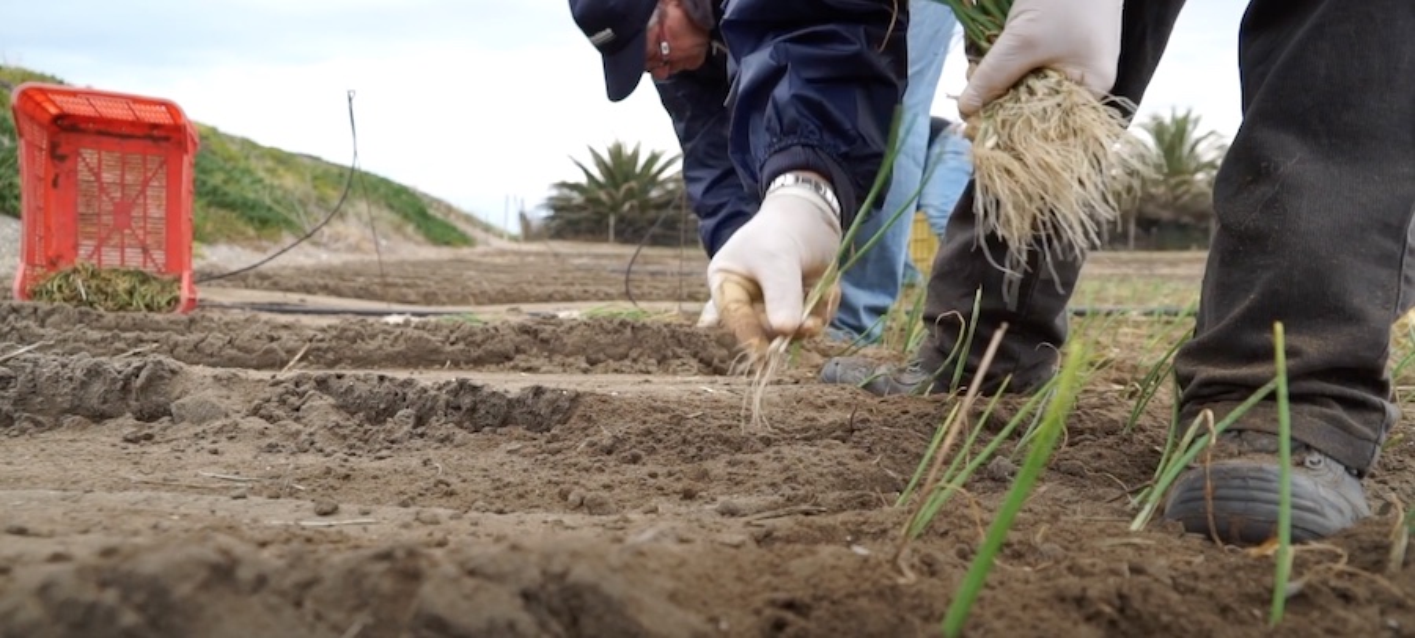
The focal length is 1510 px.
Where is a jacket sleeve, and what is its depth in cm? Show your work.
Location: (708, 151)
Opposite edges: (692, 71), (720, 247)
Size in pixels = sqrt((720 - 692)^2 + (247 - 71)^2) = 178 px
Actual size ≈ 29.4 cm
Distance from the camera = focal length * actual size / size in pixels = 1510 * 29.4 / 178 = 249.4 cm
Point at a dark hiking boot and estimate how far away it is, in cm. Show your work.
Location: (1255, 492)
Opposite edges: (1170, 491), (1365, 494)
Size in pixels = sqrt((1365 - 1170)^2 + (494 - 491)^2) = 195 px
Actual size ≈ 18.1 cm
Distance from the camera = focal length * actual size / size in pixels = 1510 * 18.1 / 195 = 140.2 cm
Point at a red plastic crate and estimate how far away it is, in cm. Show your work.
Location: (104, 184)
Opposite edges: (41, 84), (183, 311)
Size in pixels = sqrt((183 - 41)^2 + (311 - 84)^2) = 268 px
Actual size ≈ 51.5 cm
Distance from the camera = focal length * actual size / size in pixels = 1510 * 51.5 / 268 = 290.2 cm
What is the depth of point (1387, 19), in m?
1.448
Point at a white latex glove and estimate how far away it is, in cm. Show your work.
Location: (777, 267)
Opposite edges: (742, 344), (812, 190)
Size in pixels = sqrt((812 - 742)^2 + (344 - 190)^2) = 169 px
Actual size ≈ 17.2 cm
Distance from the camera = focal length * actual size / size in pixels = 1510 * 17.2 / 169 = 153.7 cm
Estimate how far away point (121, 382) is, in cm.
182.6
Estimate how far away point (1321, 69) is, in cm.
145.7
